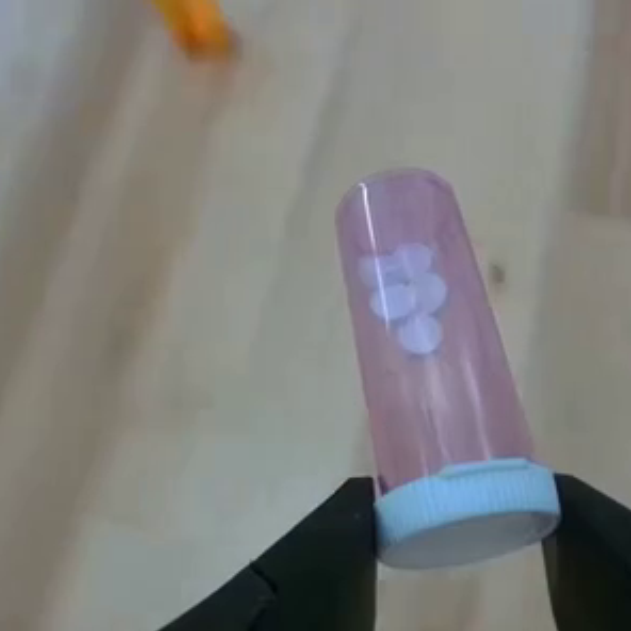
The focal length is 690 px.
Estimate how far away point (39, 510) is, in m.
0.247
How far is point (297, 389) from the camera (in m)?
0.238
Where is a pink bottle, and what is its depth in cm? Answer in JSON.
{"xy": [467, 508], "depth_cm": 9.0}
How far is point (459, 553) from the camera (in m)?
0.100
